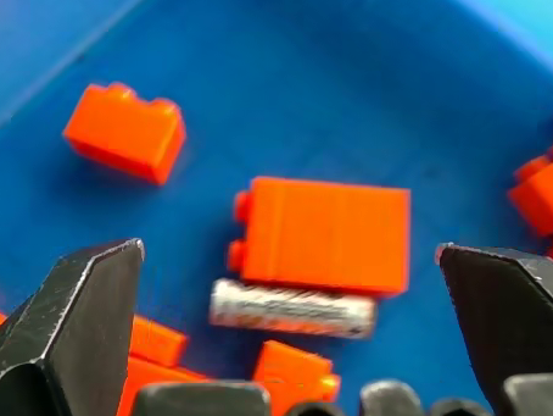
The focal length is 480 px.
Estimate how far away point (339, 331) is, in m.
0.14
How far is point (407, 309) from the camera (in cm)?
16.3
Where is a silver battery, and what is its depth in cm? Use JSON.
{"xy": [238, 306], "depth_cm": 14.3}
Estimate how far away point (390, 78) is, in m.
0.18
